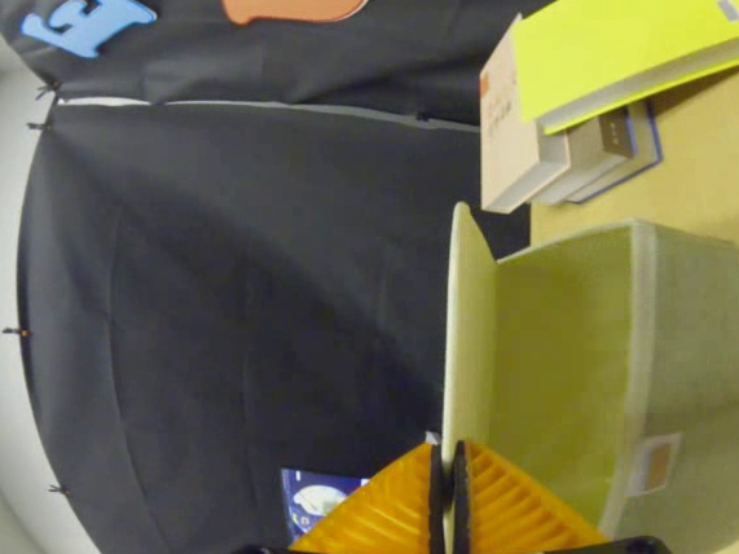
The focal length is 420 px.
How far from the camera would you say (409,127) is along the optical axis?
0.910 metres

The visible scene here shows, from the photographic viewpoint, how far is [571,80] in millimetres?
318

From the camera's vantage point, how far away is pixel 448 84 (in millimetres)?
760

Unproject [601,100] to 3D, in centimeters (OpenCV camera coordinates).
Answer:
(20.5, -18.9, 30.7)

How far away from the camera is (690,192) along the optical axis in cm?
29.7

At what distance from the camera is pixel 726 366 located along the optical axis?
0.159 m

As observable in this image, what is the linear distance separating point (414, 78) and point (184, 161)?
1.968ft

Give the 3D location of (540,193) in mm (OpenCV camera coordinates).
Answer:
(201, -115, 459)

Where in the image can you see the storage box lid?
[466, 335]

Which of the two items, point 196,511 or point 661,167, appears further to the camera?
point 196,511

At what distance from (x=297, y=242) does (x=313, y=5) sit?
23.31 inches

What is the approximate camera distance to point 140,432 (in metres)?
0.965

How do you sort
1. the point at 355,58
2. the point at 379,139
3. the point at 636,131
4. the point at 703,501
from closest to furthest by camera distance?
the point at 703,501 < the point at 636,131 < the point at 355,58 < the point at 379,139

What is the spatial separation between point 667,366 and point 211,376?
1.011 m

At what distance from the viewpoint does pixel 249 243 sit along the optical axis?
0.965m

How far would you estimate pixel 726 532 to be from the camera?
0.151 metres

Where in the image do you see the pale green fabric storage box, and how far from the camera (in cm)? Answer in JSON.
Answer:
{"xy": [708, 360], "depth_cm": 15.9}

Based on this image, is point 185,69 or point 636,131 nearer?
point 636,131

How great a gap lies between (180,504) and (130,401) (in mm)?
386
